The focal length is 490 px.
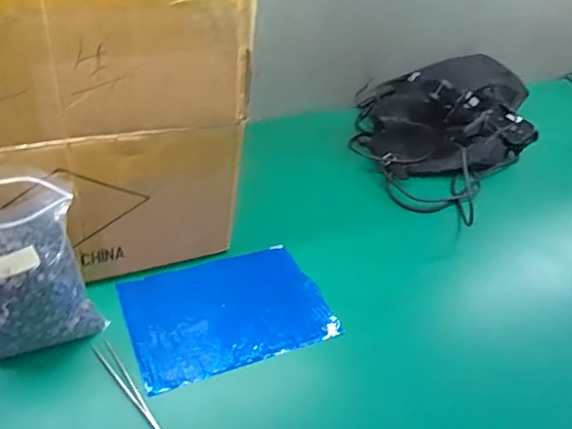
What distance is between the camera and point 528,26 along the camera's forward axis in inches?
44.60

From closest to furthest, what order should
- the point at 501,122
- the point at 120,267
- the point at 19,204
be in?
1. the point at 19,204
2. the point at 120,267
3. the point at 501,122

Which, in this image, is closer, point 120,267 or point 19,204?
point 19,204

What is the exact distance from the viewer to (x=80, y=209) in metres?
0.492

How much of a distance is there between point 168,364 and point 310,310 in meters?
0.180

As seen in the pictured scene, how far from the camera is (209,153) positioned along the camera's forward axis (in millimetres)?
528

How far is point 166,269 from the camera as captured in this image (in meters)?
0.594

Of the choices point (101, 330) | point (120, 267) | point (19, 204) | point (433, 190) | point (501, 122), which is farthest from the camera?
point (501, 122)

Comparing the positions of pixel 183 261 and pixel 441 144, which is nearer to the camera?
pixel 183 261

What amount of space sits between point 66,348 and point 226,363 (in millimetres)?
168

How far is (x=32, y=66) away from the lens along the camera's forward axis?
1.324 ft

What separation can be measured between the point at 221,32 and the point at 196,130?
0.098 metres

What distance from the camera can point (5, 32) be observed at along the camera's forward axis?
38.2 centimetres

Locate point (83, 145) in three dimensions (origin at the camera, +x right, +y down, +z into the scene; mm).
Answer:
(-197, -66, 460)

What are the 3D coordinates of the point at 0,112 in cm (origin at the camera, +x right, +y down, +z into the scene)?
(-25.3, -9.0, 41.3)

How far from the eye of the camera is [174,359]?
508 mm

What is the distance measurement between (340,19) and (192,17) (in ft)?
1.584

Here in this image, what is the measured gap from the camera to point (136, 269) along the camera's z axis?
577 mm

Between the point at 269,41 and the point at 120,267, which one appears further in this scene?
the point at 269,41

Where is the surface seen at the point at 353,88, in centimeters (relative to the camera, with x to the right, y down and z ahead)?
(12.8, -24.4, 98.2)

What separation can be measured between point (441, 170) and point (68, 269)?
24.38 inches

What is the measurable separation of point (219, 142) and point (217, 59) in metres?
0.089

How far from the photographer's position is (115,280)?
0.566 m
